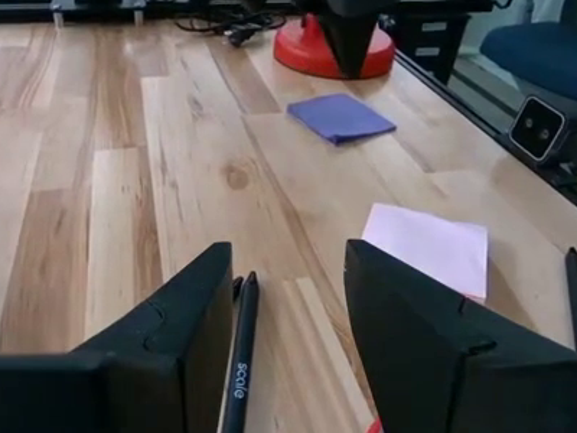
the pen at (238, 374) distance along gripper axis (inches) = 3.5
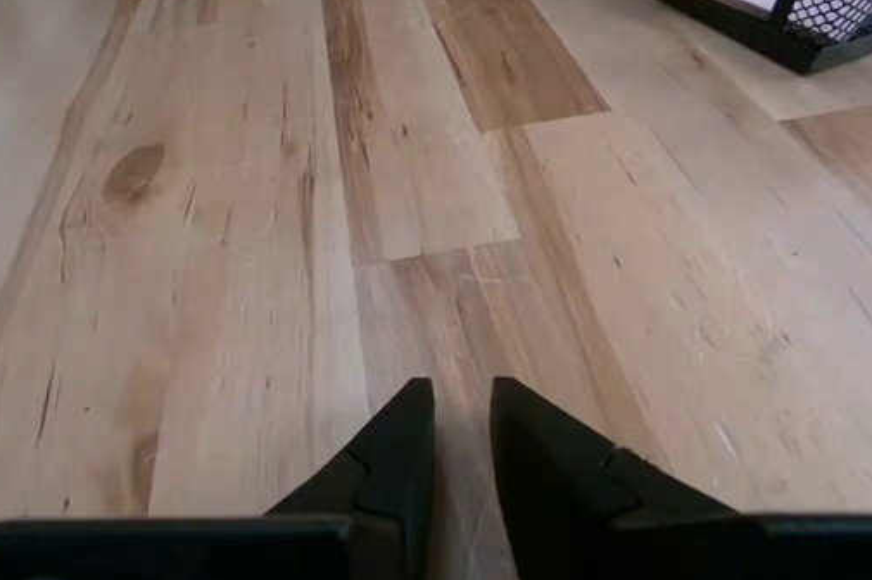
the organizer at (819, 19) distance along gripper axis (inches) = 4.2
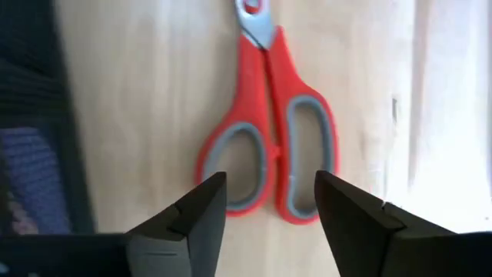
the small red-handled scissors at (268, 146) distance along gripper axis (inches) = 0.8
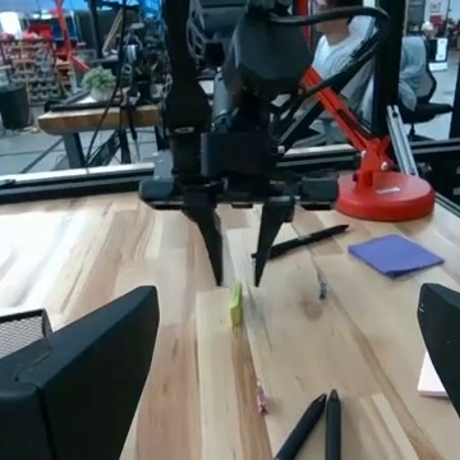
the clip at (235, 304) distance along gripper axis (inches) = 9.8
